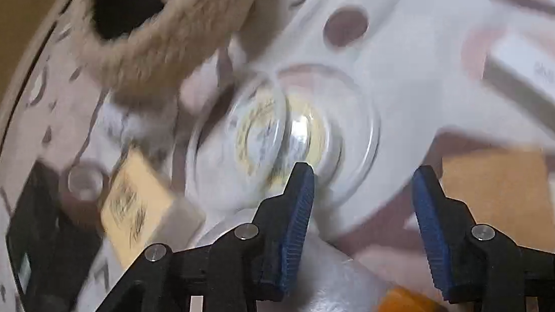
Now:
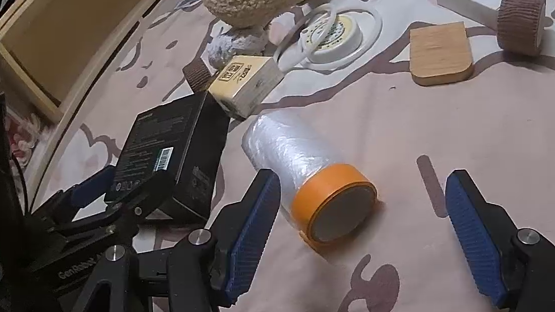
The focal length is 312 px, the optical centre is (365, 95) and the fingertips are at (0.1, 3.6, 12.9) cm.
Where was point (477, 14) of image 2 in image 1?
out of view
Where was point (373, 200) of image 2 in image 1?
out of view
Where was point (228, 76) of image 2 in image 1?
[119, 214]
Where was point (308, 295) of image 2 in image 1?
out of view
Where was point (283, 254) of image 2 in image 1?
out of view
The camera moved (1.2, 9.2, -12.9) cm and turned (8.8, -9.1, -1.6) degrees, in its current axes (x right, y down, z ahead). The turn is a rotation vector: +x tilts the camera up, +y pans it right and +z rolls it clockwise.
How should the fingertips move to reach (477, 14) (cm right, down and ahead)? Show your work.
In image 1: out of view, so can't triangulate
Depth by eye ≈ 21.6 cm
Right of the camera ≈ 8.4 cm
Down from the camera ≈ -6.0 cm
Offset = (right, down, depth) − fingertips = (8.4, -6.0, 21.6) − (0.1, 3.6, 12.9) = (8.3, -9.6, 8.7) cm
Between the fingers? no
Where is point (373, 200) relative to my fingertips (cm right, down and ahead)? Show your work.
In image 1: out of view, so can't triangulate
Depth by eye ≈ 14.5 cm
Right of the camera ≈ 0.4 cm
Down from the camera ≈ 5.1 cm
Offset = (right, down, depth) − fingertips = (0.4, 5.1, 14.5) − (0.1, 3.6, 12.9) = (0.3, 1.5, 1.6) cm
Between the fingers? maybe
